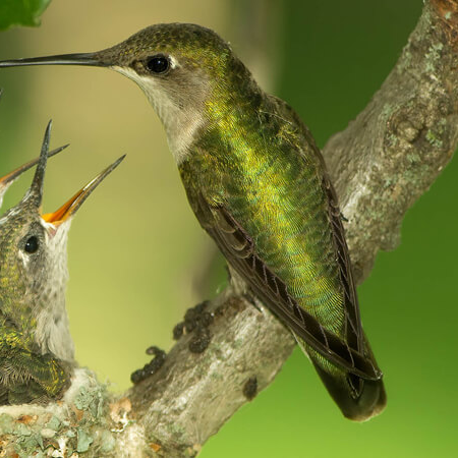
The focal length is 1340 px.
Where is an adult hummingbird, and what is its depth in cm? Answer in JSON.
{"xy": [252, 193], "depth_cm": 19.4}
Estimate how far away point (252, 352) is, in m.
0.215
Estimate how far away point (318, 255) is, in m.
0.190
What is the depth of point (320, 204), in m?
0.194
